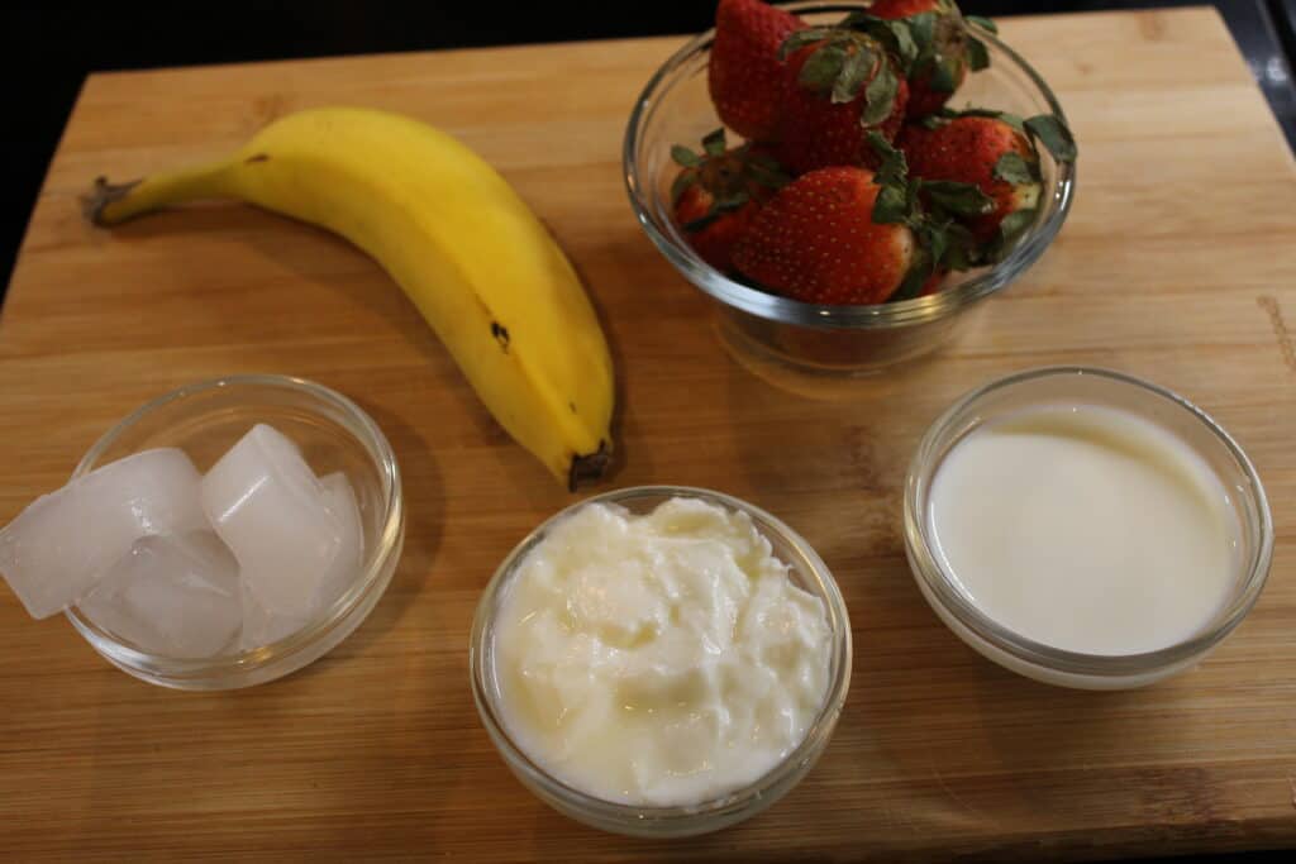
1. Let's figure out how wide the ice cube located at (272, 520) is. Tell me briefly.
Around 1.2 in, I'd say.
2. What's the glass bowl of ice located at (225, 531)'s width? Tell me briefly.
Looks like 4.4 in.
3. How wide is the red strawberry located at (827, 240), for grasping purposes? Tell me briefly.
roughly 1.5 in
